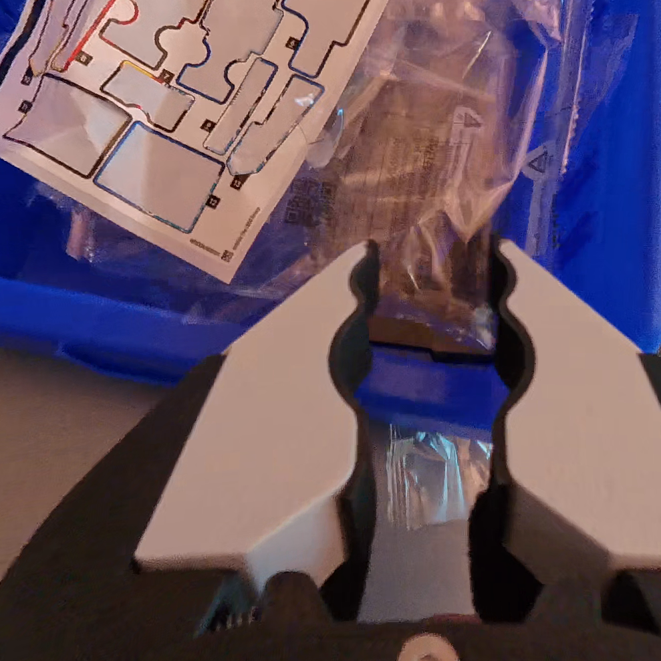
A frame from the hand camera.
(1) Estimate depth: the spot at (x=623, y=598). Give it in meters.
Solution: Around 0.060 m
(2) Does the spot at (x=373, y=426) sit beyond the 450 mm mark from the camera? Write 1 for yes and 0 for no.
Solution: 0
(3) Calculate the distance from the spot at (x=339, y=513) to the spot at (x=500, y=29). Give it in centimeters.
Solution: Around 15.4 cm
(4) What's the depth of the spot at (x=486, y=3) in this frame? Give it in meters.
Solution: Around 0.160 m
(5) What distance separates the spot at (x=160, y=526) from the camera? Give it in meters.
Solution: Around 0.072 m
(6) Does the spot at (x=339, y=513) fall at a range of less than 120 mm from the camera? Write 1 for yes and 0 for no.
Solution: 1
